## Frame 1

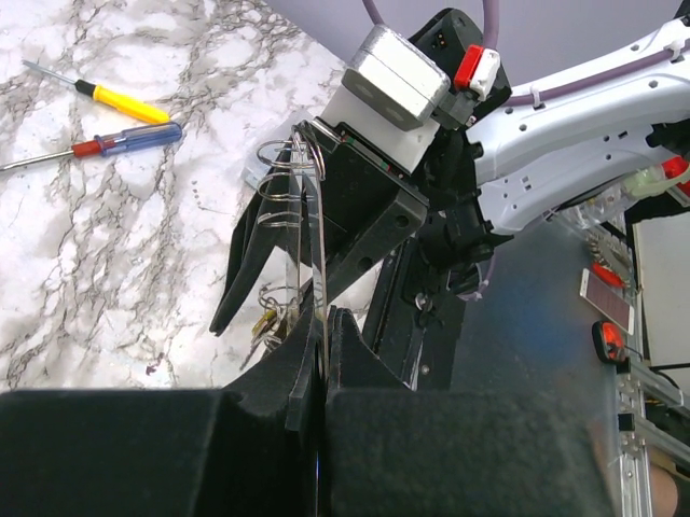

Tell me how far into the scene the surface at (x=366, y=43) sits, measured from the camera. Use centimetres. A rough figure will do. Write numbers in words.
Eighteen centimetres

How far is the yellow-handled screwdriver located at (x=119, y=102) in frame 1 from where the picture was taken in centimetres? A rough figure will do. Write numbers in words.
Forty-eight centimetres

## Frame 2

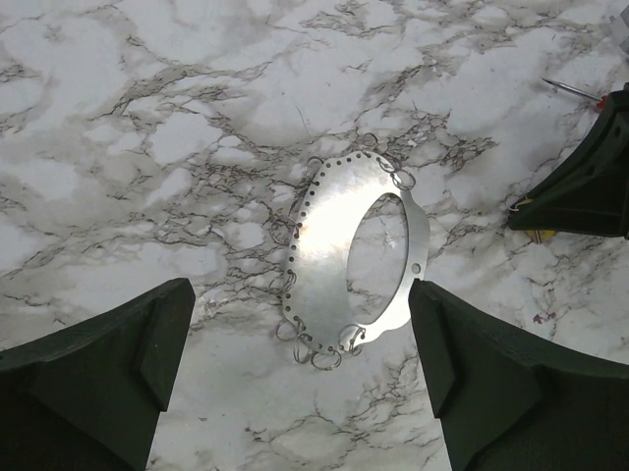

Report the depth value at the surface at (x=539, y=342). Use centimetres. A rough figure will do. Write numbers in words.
Nine centimetres

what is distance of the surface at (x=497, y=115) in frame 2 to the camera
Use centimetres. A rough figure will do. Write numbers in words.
Thirty-eight centimetres

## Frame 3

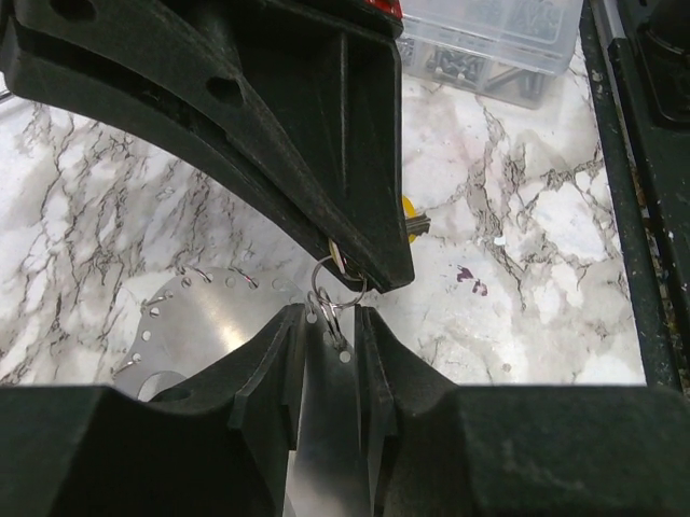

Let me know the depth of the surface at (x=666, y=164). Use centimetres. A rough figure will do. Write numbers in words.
Twenty-nine centimetres

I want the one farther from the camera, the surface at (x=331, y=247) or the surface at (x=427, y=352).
The surface at (x=427, y=352)

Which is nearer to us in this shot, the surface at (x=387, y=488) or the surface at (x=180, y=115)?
The surface at (x=387, y=488)

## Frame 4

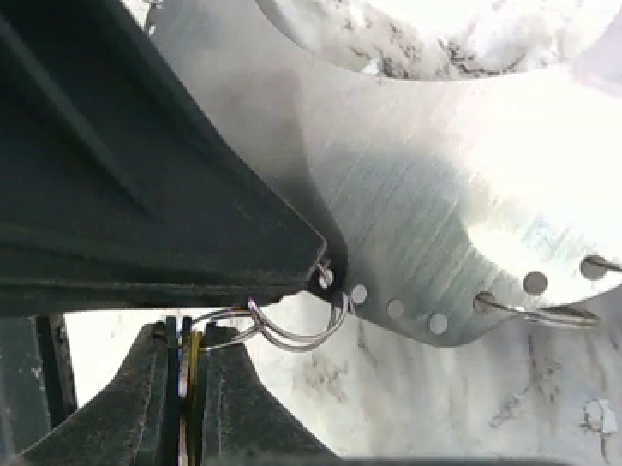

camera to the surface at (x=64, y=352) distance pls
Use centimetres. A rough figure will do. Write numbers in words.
Thirty centimetres

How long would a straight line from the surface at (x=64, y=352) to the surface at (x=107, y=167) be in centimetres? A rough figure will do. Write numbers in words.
Twenty-two centimetres

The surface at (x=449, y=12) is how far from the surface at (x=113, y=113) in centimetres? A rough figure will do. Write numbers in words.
Nine centimetres

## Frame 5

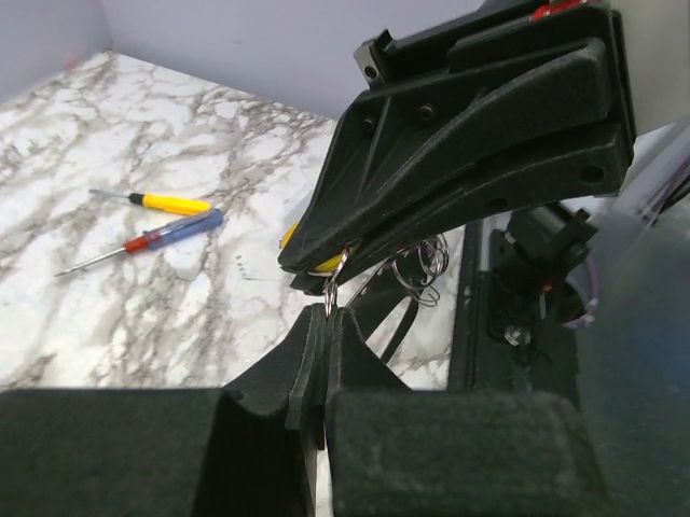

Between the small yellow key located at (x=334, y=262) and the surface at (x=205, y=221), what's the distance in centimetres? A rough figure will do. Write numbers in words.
Forty-one centimetres

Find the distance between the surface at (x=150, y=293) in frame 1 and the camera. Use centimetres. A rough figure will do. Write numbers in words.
Forty-four centimetres

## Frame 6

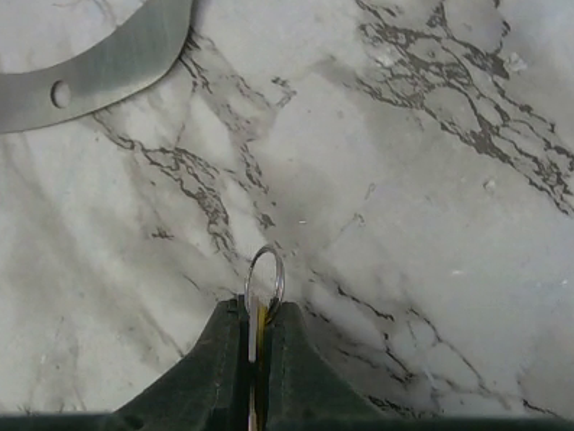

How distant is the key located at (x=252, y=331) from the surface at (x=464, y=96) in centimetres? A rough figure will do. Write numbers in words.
Eight centimetres

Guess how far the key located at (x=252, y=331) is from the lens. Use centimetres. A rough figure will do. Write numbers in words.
Twelve centimetres

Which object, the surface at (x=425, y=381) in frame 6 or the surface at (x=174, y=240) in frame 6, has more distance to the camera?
The surface at (x=174, y=240) in frame 6

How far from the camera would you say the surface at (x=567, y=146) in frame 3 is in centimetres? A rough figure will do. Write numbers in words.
Twenty-nine centimetres

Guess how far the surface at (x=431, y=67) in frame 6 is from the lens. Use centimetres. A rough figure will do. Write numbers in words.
Fourteen centimetres

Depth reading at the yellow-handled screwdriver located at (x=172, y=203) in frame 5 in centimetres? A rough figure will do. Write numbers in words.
Fifty-three centimetres

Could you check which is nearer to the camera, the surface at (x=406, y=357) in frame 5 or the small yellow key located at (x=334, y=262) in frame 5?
The small yellow key located at (x=334, y=262) in frame 5

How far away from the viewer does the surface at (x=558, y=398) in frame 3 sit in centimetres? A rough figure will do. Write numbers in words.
Three centimetres

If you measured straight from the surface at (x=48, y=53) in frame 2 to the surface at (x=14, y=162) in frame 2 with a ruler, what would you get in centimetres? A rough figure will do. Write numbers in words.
Ten centimetres

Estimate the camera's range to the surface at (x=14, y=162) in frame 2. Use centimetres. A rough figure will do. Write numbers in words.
Twenty-nine centimetres

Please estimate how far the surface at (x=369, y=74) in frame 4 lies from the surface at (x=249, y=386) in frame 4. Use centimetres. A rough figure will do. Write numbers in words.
Ten centimetres

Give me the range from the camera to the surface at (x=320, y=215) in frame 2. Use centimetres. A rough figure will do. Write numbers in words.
Thirty-two centimetres

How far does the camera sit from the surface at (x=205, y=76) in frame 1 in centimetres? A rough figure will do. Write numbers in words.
Fifty-eight centimetres

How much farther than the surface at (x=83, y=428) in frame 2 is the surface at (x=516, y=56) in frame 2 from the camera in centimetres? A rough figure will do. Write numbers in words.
Thirty-two centimetres

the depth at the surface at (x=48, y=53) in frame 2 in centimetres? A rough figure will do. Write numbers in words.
Thirty-one centimetres

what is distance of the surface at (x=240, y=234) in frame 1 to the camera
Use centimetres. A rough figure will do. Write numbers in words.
Twenty-eight centimetres

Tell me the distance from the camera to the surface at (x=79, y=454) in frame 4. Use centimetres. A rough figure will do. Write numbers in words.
Seven centimetres

